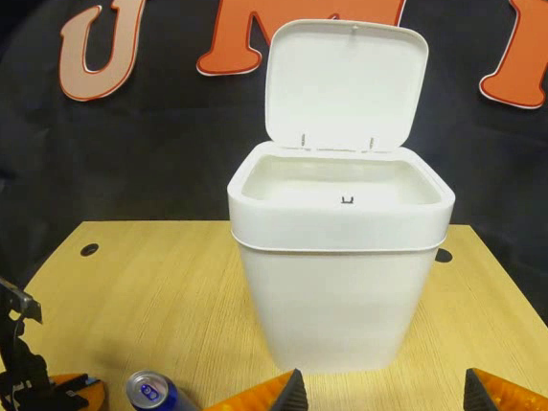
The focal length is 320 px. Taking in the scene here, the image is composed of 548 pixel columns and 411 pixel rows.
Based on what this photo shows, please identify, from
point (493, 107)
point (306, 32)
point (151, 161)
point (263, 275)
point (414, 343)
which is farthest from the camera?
point (151, 161)

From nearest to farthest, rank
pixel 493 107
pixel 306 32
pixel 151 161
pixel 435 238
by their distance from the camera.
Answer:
pixel 435 238 → pixel 306 32 → pixel 493 107 → pixel 151 161

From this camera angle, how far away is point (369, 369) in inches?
13.59

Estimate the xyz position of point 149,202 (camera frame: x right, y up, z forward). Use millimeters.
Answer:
(-303, 17, 698)

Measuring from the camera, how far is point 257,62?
479mm

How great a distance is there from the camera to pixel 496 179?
0.550 metres

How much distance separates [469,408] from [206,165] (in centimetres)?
61.8

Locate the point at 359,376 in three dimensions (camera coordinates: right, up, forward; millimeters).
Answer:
(99, -258, 341)

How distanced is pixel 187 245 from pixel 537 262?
2.890 ft

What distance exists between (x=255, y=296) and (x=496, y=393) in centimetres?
24.7

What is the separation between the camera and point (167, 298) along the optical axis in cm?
52.1

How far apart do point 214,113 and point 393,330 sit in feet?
1.644

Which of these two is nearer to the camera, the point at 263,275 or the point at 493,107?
the point at 263,275

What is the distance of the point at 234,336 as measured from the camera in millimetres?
432

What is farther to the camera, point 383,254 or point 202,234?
point 202,234

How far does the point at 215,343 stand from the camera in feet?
1.382

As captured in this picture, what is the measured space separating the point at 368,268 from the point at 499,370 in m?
0.307

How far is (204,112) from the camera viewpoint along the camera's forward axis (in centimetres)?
55.2

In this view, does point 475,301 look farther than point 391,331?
Yes

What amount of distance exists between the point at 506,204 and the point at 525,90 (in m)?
0.333

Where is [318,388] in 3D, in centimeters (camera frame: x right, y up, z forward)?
(4.0, -26.6, 33.2)

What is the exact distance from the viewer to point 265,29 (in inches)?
17.20

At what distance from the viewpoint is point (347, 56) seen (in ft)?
1.084
